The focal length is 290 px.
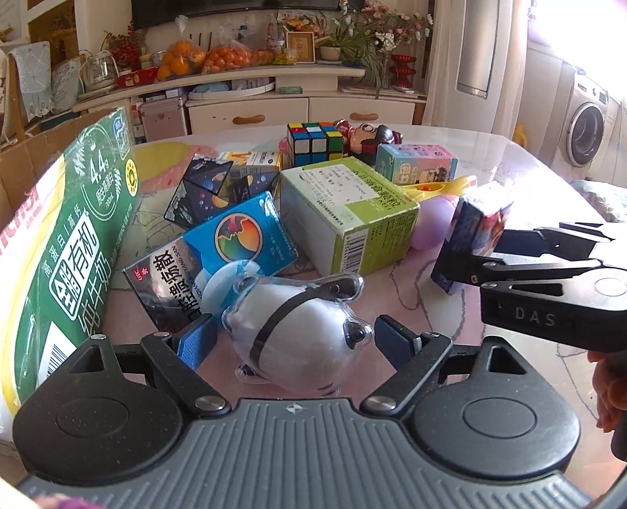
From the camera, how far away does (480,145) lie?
0.370 metres

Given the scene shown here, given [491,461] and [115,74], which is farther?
[115,74]

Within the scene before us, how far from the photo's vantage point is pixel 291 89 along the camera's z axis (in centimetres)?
112.3

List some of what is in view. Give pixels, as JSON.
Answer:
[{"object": "panda toy", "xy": [298, 325]}]

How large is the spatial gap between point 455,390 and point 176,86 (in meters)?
1.313

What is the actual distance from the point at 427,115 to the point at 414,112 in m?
0.067

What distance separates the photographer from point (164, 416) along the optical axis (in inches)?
2.07

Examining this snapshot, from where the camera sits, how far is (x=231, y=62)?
100.4 cm

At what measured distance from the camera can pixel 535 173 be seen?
1.023 ft

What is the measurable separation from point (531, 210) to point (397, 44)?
126.6 cm

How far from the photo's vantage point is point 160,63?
3.196 feet

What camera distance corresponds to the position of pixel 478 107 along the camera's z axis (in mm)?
1030

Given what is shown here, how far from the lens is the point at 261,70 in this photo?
103.7 cm

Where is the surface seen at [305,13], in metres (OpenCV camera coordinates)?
(0.037, -1.141, 1.075)

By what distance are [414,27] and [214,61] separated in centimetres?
93.5

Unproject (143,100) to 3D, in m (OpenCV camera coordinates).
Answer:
(-0.699, -0.673, 1.063)

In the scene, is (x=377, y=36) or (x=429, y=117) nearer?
(x=377, y=36)

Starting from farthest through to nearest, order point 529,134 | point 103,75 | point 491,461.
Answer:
1. point 529,134
2. point 103,75
3. point 491,461
